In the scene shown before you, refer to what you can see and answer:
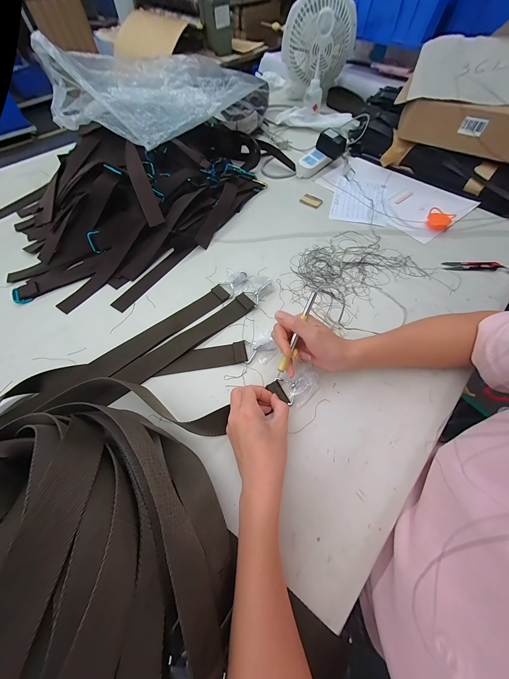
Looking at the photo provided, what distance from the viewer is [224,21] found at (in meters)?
0.97

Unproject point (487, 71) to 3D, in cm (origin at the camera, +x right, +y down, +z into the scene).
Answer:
(61.8, -71.0, 61.5)

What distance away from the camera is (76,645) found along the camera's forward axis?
0.16m

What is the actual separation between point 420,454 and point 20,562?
1.412 feet

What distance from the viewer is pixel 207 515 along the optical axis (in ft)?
0.85

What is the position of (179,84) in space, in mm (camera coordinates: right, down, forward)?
(-202, -692, 629)

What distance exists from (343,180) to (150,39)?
1.41 metres

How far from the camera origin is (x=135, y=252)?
51.2 cm

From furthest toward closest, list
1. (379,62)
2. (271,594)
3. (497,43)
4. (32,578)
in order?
1. (379,62)
2. (497,43)
3. (271,594)
4. (32,578)

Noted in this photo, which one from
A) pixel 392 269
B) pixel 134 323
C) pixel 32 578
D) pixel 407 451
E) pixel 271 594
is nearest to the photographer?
pixel 32 578

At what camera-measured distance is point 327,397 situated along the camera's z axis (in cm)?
36.3

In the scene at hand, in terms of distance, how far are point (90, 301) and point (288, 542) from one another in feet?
1.74

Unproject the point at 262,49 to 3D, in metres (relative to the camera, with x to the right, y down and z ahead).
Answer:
(0.039, -1.356, 1.085)

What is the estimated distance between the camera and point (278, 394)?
362 millimetres

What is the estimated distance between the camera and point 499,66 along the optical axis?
611mm

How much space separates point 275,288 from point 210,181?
1.078ft

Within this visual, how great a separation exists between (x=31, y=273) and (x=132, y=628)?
62.5 centimetres

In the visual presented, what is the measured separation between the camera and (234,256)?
52.3cm

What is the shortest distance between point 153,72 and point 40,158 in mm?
416

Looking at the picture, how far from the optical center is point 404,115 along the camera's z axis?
0.65 metres

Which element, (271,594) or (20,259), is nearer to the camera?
(271,594)

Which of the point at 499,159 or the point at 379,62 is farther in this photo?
the point at 379,62

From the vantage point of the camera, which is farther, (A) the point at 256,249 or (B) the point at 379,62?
(B) the point at 379,62
